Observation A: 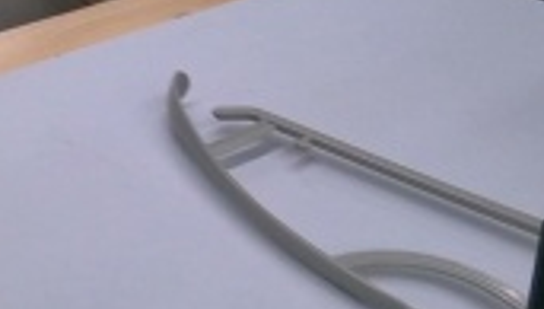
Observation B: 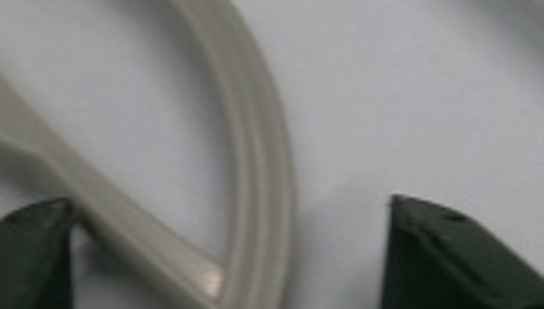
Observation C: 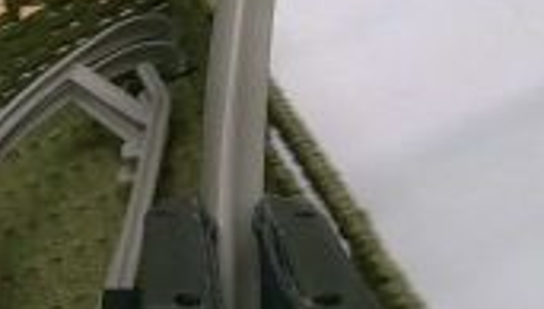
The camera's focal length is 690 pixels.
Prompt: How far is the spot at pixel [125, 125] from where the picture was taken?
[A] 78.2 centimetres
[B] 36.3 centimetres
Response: B

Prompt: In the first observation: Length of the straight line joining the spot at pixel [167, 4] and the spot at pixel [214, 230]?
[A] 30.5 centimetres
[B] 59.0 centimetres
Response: A

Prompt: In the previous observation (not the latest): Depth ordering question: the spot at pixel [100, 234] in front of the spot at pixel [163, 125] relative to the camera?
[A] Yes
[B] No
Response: A

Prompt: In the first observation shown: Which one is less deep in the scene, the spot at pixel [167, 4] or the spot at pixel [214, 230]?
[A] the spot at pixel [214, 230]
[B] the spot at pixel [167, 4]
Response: A

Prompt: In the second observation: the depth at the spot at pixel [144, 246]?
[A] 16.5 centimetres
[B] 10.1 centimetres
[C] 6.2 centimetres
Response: B

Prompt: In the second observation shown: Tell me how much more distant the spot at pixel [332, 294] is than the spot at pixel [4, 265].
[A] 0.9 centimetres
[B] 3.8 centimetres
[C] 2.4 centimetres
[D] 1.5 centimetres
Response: B

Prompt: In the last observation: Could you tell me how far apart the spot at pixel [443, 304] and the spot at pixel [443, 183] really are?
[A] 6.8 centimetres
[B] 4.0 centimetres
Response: A

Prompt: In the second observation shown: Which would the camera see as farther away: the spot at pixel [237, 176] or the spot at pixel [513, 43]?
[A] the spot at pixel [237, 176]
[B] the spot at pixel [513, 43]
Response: B

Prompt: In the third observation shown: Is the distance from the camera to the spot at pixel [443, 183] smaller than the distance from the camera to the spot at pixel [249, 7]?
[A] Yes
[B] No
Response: B

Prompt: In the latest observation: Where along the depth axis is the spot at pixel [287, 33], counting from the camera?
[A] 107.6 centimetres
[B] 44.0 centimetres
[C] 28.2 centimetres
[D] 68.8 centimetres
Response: B

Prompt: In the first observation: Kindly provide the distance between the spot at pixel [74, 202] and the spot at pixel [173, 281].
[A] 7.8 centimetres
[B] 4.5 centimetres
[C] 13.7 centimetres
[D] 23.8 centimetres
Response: A

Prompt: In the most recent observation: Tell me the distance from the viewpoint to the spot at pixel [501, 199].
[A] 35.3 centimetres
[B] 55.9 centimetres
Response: A

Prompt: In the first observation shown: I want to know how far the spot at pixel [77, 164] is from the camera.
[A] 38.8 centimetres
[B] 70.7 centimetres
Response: A

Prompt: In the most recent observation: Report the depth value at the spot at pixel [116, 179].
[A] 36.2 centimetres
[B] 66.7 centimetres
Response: A

